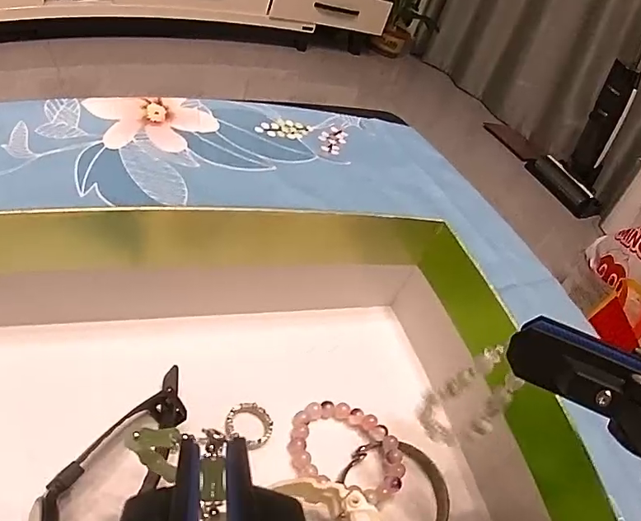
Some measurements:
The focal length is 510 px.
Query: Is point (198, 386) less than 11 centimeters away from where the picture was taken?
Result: no
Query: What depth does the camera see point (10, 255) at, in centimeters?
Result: 18.0 centimeters
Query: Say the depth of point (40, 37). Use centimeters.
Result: 143.1 centimeters
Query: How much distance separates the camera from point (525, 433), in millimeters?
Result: 222 millimeters
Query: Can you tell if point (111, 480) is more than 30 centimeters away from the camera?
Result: no
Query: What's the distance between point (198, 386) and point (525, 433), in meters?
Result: 0.160 meters
